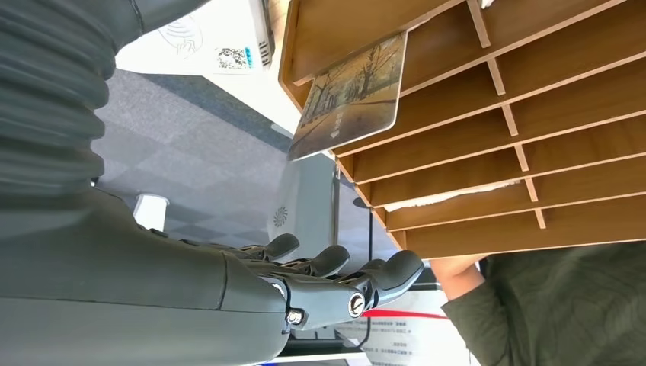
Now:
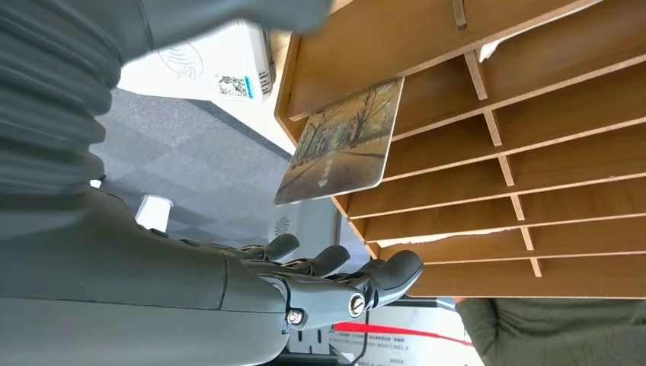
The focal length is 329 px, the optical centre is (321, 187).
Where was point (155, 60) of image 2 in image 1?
[154, 36]
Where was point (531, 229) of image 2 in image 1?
[535, 180]
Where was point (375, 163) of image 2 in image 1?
[386, 108]
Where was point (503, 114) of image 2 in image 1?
[506, 62]
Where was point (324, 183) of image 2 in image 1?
[337, 134]
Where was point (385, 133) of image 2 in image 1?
[394, 80]
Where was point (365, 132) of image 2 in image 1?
[373, 83]
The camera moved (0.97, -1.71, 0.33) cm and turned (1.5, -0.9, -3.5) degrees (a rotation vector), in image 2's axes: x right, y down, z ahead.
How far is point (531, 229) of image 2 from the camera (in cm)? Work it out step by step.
Same point in image 1: (535, 180)
Lens distortion: small
With the camera's turn undone = (535, 180) rotated by (-1.5, 0.9, 3.5) degrees = (542, 202)
Parallax in y = 202 − 229 = -27 px
Pixels from centre = 202 − 187 = 15 px
Depth = (focal length × move down − pixels from centre × move ahead) ÷ parallax = (329 × (-1.71) − 15 × 0.33) ÷ (-27) = (-562.59 − 4.95) ÷ (-27) = -567.54 ÷ (-27) = 21.0 cm
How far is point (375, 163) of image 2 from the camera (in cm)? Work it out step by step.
Same point in image 1: (386, 108)
Lens distortion: small
With the camera's turn undone = (386, 108) rotated by (-1.5, 0.9, 3.5) degrees = (395, 121)
Parallax in y = 121 − 163 = -42 px
Pixels from centre = 121 − 187 = -66 px
Depth = (focal length × move down − pixels from centre × move ahead) ÷ parallax = (329 × (-1.71) − (-66) × 0.33) ÷ (-42) = (-562.59 − (-21.78)) ÷ (-42) = -540.81 ÷ (-42) = 12.9 cm
